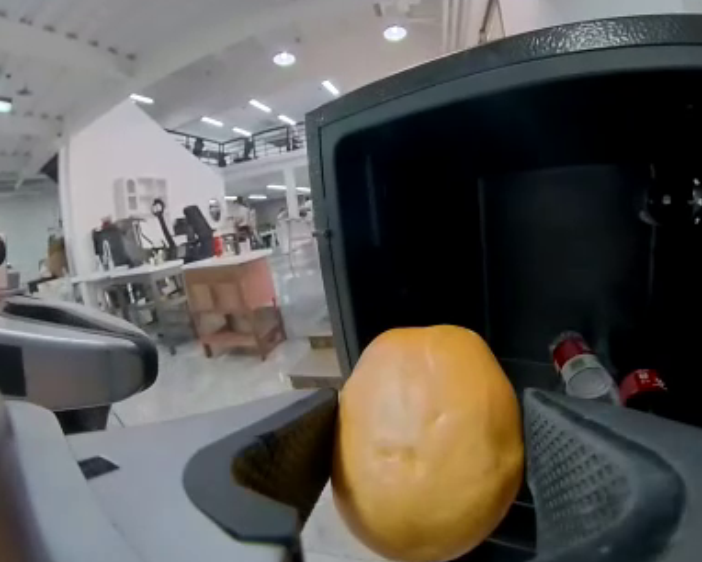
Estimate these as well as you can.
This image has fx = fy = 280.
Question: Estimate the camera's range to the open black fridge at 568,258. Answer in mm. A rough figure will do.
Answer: 357

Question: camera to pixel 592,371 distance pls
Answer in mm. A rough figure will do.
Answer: 273

